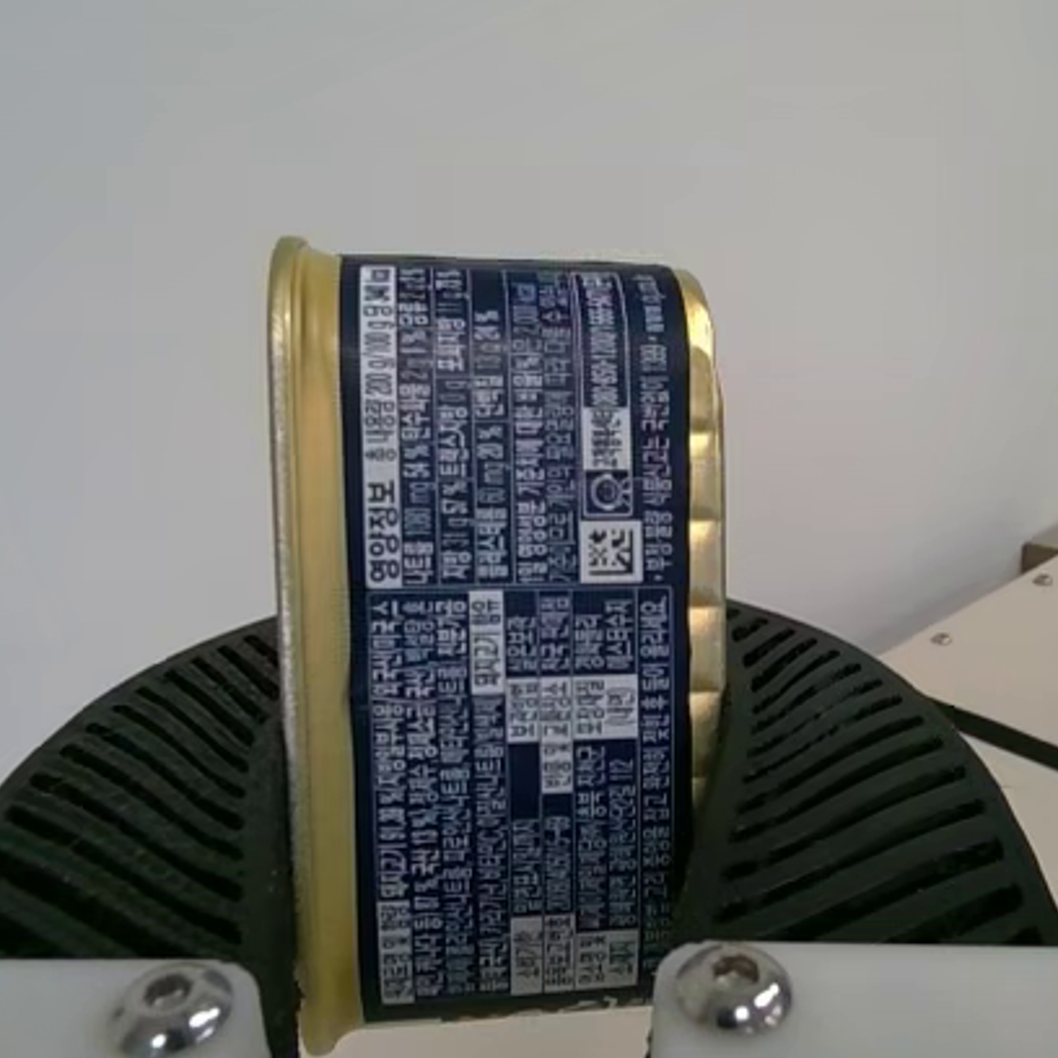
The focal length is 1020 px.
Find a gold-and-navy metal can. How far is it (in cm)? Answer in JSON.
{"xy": [496, 426], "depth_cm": 10.2}
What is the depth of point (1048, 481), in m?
0.902
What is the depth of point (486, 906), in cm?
10.4
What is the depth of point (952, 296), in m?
0.738
